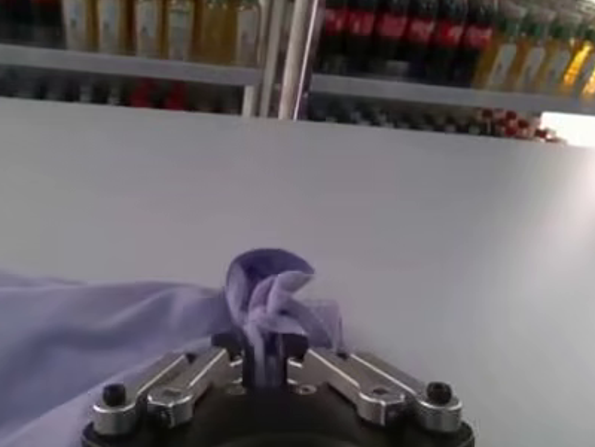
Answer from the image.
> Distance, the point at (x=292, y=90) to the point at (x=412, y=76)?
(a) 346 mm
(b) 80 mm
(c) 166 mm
(a) 346 mm
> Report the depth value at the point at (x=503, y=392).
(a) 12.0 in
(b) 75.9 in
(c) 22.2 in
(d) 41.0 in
(a) 12.0 in
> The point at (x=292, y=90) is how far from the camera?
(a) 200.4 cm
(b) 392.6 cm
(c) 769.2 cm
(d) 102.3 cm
(d) 102.3 cm
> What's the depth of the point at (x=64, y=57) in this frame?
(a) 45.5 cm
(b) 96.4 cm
(b) 96.4 cm
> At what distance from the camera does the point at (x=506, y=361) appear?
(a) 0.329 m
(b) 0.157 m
(a) 0.329 m
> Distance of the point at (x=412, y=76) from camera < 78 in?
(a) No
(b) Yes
(b) Yes
